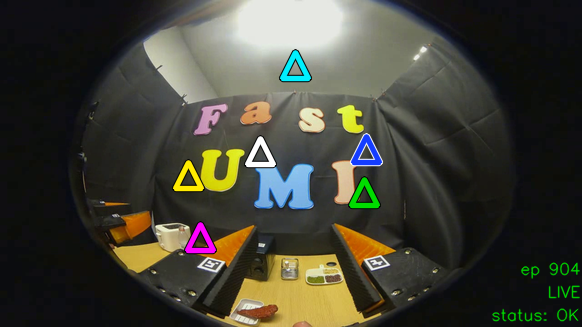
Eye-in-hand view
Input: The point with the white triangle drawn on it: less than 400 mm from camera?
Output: no
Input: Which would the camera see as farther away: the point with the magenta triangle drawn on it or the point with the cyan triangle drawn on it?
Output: the point with the cyan triangle drawn on it
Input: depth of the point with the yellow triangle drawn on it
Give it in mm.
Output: 862 mm
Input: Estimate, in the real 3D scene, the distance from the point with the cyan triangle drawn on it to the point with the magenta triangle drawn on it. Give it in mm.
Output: 2416 mm
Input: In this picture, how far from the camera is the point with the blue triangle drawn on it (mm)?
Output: 918 mm
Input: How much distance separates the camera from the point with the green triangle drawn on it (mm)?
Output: 821 mm
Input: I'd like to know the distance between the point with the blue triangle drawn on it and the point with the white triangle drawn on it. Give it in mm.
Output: 722 mm
